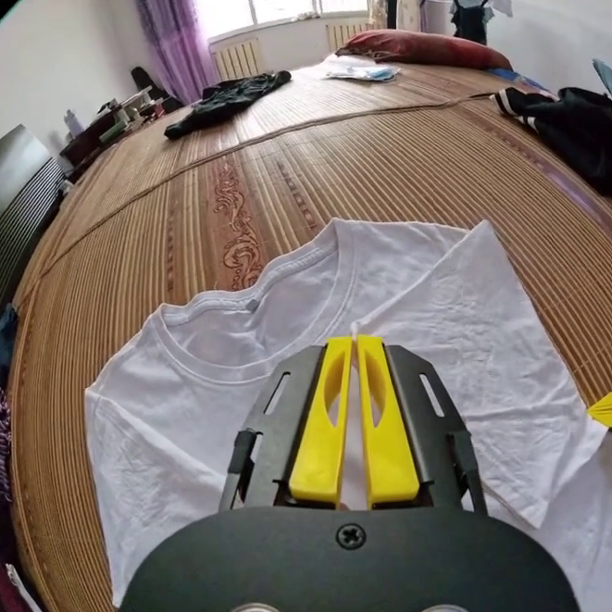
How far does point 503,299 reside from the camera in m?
0.443

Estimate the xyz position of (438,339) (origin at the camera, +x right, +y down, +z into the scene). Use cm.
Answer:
(24.7, 5.8, 44.2)

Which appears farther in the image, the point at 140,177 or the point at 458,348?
the point at 140,177

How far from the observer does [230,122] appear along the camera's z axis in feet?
4.301

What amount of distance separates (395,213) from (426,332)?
35.5 cm

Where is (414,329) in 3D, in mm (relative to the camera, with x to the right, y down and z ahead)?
(204, 41, 463)

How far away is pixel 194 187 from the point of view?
0.943 metres

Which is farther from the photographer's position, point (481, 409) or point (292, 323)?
point (292, 323)

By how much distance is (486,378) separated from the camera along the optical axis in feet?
1.246

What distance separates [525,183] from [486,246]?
0.443 metres

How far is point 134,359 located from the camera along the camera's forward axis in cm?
59.0

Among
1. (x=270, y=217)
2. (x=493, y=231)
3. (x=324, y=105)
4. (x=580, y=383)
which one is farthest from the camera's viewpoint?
(x=324, y=105)

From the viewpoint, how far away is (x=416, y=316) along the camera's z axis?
1.558 feet

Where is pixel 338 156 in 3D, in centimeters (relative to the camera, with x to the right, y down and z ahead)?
(9.6, -52.6, 83.9)

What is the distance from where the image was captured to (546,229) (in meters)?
0.525

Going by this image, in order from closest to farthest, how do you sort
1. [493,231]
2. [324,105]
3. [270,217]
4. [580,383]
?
[580,383], [493,231], [270,217], [324,105]

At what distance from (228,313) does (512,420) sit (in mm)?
605

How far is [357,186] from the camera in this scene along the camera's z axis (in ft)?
2.391

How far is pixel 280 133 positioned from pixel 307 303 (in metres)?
0.920

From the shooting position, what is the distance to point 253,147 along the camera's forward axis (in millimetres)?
1015

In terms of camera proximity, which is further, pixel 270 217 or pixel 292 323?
pixel 270 217

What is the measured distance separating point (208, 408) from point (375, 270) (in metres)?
0.454

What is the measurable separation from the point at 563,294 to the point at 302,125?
1192mm
